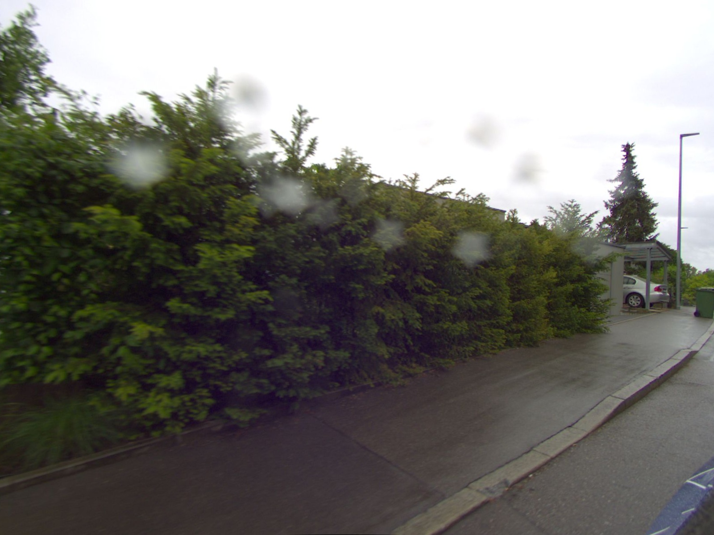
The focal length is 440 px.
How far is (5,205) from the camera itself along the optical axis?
309 cm

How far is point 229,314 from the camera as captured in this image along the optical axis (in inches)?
144

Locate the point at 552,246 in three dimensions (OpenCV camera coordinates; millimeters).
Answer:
(3841, -403, 8843)

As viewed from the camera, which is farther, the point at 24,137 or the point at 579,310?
the point at 579,310

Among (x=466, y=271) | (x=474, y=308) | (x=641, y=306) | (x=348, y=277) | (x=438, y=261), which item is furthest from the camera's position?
(x=641, y=306)

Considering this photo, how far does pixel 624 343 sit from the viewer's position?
8576 mm

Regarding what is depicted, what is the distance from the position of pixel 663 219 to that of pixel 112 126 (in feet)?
92.2

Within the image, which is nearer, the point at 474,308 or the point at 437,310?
the point at 437,310

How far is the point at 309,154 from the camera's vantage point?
4666 millimetres

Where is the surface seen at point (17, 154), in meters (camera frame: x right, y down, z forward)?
(-2.37, -0.76, 3.02)

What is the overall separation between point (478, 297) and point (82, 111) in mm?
5933

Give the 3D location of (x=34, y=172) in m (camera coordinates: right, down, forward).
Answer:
(-2.35, -0.66, 3.15)

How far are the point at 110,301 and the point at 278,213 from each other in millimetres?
1604

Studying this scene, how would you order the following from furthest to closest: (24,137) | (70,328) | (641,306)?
1. (641,306)
2. (70,328)
3. (24,137)

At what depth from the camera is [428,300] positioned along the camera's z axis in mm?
5319

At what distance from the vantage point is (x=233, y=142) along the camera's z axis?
11.8 feet

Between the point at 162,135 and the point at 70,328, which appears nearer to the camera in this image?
the point at 70,328

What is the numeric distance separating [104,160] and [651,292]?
19.7 m

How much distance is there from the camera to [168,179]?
3.22 metres

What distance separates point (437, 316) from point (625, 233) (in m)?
22.4

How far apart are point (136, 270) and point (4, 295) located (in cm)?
88

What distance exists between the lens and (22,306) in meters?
3.08

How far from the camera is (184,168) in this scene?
3130 millimetres
